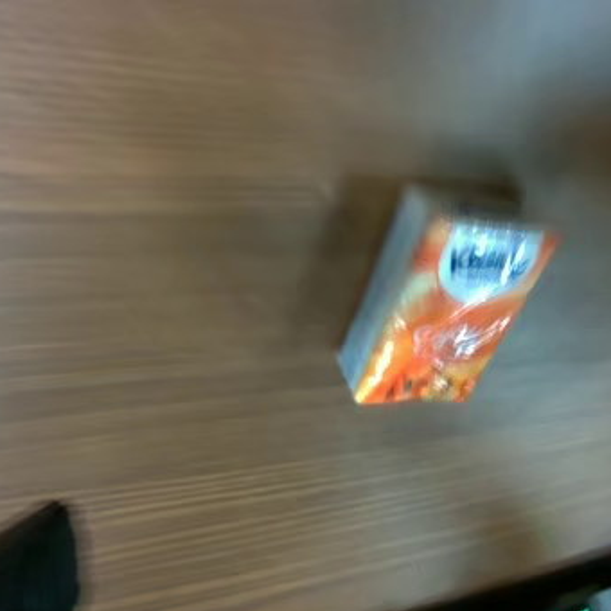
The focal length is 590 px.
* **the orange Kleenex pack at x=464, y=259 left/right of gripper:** right
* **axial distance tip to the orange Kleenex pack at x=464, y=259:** 4 inches
